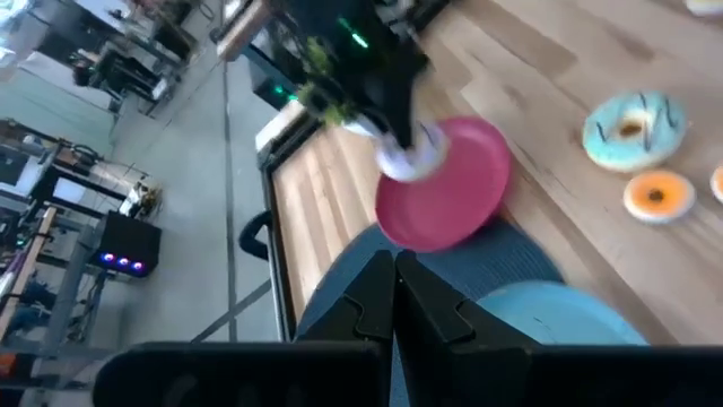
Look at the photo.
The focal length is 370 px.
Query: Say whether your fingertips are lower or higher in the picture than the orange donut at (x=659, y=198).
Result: lower
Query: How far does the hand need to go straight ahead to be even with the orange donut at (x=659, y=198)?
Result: 21.8cm
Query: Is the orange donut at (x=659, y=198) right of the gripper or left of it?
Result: right
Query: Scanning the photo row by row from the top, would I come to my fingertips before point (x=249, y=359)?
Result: yes
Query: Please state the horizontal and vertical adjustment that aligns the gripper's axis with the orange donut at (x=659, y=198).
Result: 25.9cm right; 5.0cm down
